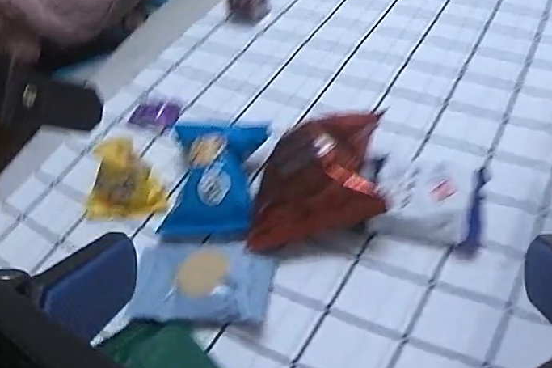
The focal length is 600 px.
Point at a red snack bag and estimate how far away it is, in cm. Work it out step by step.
Pixel: (312, 184)
Endpoints: (309, 120), (317, 233)
Size in the image = √((317 - 309)² + (233 - 120)²) = 113 px
Physical size ≈ 6.9 cm
Distance = focal length × physical size / size in the image = 600 × 6.9 / 113 = 36.6 cm
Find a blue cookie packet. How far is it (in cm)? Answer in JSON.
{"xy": [213, 206], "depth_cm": 36.8}
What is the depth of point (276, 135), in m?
0.445
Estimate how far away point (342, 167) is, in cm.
35.0
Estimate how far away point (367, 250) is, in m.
0.356
